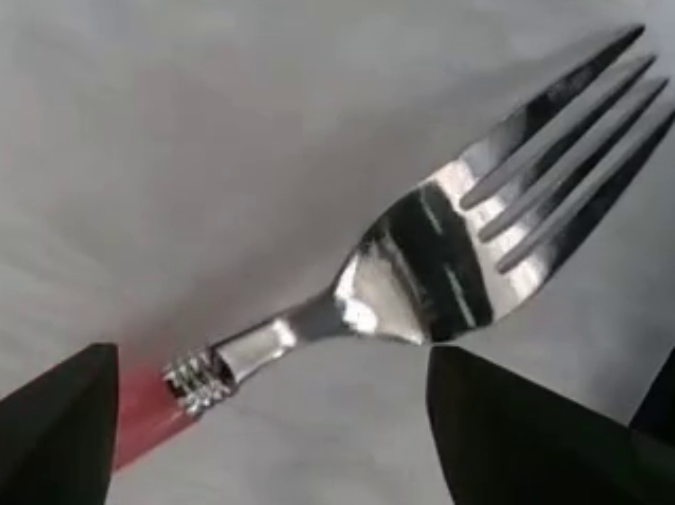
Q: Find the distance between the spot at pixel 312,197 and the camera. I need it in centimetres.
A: Close to 11.6 centimetres.
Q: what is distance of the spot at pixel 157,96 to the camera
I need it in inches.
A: The spot at pixel 157,96 sits about 4.2 inches away.
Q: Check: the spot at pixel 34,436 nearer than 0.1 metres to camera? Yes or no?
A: yes
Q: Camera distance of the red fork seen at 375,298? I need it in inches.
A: Estimated at 4.7 inches.
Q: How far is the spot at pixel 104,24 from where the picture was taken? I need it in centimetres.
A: The spot at pixel 104,24 sits about 10.2 centimetres away.
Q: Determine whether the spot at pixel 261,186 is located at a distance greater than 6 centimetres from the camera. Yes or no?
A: yes
